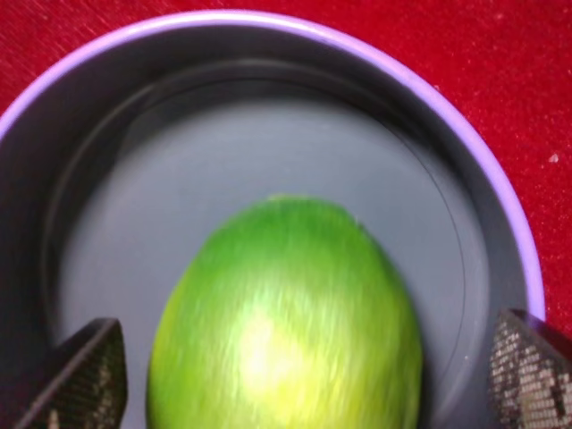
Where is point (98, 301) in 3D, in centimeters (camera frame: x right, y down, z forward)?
(-5.9, 2.7, 17.2)

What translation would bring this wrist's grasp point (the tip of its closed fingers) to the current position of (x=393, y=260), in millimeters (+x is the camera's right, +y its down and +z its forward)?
(28, -17, 38)

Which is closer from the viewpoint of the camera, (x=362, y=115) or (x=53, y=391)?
(x=53, y=391)

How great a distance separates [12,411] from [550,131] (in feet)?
0.466

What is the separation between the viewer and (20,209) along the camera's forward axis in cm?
15.5

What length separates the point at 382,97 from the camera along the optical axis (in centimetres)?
14.5

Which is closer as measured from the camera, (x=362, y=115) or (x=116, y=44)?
(x=116, y=44)

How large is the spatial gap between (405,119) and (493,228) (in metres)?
0.037

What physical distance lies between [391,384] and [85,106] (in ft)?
0.341

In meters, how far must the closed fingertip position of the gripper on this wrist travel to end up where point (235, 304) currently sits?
0.019

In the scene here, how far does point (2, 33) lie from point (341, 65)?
0.108 m

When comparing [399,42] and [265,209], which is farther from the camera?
[399,42]

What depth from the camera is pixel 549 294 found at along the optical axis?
0.511ft

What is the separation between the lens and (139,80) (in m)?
0.150

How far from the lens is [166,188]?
0.543 ft

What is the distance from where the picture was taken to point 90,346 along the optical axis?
0.328ft

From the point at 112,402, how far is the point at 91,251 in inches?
3.22

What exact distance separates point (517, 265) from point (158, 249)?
102 mm

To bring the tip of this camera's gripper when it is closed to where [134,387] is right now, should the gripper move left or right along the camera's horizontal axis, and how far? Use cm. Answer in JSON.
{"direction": "left", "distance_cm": 3.3}

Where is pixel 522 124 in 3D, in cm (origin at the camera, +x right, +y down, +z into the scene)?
(6.5, -2.5, 15.1)

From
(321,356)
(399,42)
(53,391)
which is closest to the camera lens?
(53,391)

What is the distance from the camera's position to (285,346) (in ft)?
0.352

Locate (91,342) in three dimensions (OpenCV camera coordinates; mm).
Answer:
(-36, 23, 101)

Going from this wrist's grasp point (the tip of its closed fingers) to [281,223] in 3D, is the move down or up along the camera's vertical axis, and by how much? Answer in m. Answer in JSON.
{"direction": "up", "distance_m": 0.028}

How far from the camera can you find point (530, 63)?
0.149 meters

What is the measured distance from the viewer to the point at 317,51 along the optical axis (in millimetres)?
129

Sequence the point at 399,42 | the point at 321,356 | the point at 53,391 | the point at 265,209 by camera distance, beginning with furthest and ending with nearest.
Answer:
1. the point at 399,42
2. the point at 265,209
3. the point at 321,356
4. the point at 53,391
